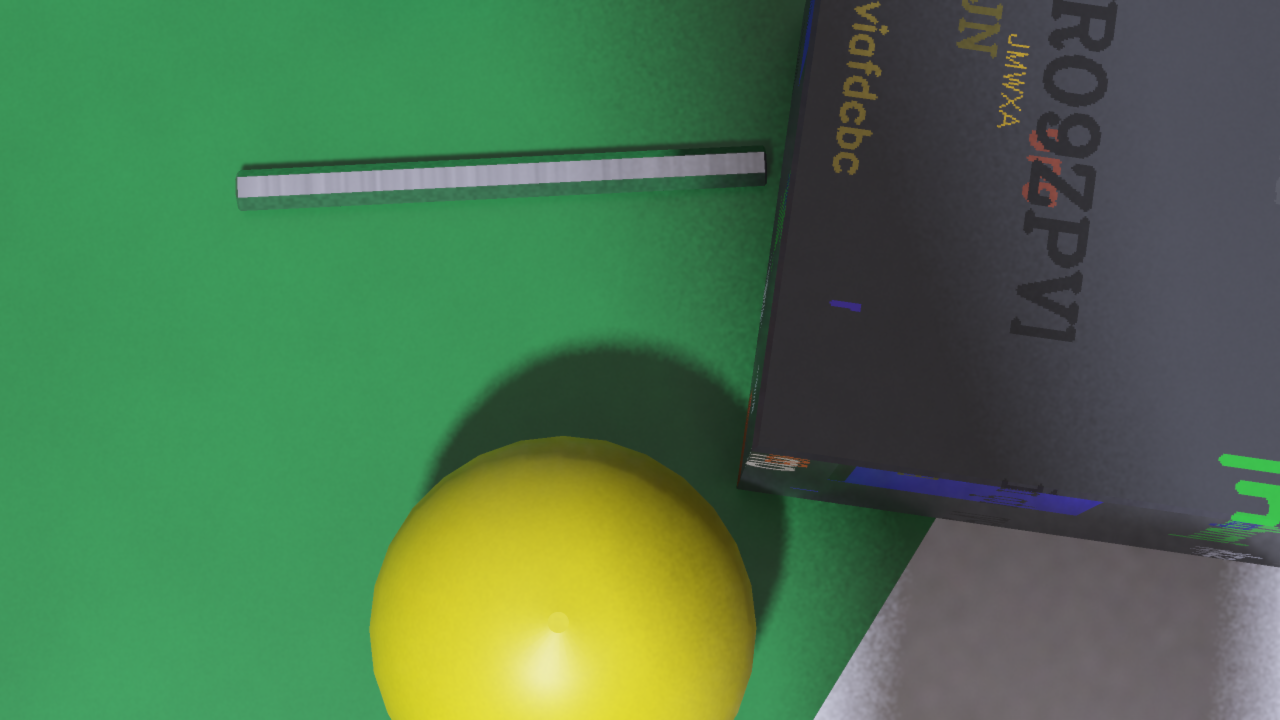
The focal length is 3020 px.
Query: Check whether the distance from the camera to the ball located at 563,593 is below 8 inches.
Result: No
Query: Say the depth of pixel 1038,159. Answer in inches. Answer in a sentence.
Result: The range from the camera to pixel 1038,159 is 16 inches.
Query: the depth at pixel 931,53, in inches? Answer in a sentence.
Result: From the lens, pixel 931,53 is about 16 inches away.
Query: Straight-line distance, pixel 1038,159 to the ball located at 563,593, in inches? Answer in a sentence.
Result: Measured in 3D, the distance from pixel 1038,159 to the ball located at 563,593 is 3 inches.
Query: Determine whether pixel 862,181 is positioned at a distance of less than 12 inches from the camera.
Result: No
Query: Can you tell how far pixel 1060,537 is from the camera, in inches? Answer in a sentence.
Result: From the lens, pixel 1060,537 is about 19 inches away.
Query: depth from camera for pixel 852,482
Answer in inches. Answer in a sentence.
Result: The picture puts pixel 852,482 at a depth of 17 inches.
